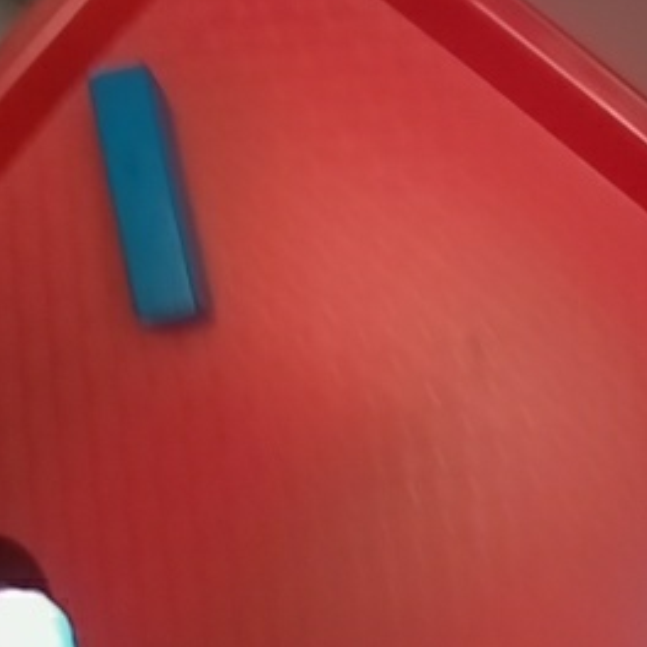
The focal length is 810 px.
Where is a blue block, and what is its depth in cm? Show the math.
Location: (128, 101)
Edges: (121, 70), (175, 322)
Size in pixels = sqrt((175 - 121)^2 + (322 - 70)^2) = 258 px
True size: about 7.5 cm
Depth = focal length * true size / size in pixels = 810 * 7.5 / 258 = 23.5 cm
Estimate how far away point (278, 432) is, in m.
0.239
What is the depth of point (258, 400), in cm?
23.9
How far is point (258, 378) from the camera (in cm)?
23.9
